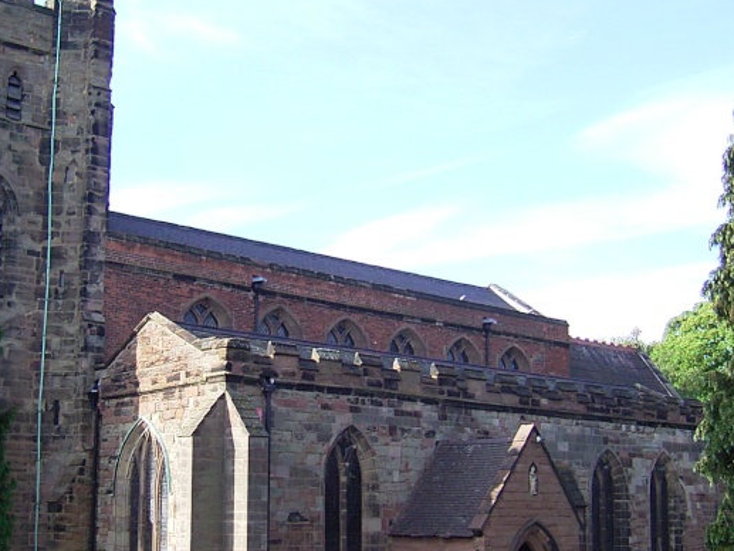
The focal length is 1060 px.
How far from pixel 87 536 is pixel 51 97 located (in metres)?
10.6

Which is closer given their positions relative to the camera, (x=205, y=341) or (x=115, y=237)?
(x=205, y=341)

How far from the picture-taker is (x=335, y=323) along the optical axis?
32.3 meters

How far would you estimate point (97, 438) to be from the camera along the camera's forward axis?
79.6ft

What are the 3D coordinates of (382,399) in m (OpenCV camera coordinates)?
(0.35, 2.88, 24.54)

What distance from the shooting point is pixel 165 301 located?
27462 mm

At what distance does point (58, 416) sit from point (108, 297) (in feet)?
11.8

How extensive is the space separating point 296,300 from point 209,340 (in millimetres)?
9320

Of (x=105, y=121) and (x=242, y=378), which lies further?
(x=105, y=121)

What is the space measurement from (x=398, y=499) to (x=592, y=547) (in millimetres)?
7766

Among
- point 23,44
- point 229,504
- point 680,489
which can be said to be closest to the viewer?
point 229,504

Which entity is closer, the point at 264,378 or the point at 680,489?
the point at 264,378

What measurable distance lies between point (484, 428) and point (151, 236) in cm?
1063

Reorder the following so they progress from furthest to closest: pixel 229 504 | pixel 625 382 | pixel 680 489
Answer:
pixel 625 382 → pixel 680 489 → pixel 229 504

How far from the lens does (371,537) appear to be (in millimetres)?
23743

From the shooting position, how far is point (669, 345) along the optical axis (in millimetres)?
56131

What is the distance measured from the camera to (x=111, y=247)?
2655 centimetres

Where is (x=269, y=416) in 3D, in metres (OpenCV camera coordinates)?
(-2.07, 2.97, 22.10)

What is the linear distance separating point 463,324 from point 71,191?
51.5 feet

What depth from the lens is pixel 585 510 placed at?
1036 inches

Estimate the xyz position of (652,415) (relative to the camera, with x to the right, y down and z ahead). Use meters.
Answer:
(8.24, 4.08, 31.28)

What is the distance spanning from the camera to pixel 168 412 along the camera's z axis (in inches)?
880

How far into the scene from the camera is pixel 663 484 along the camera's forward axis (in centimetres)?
3153
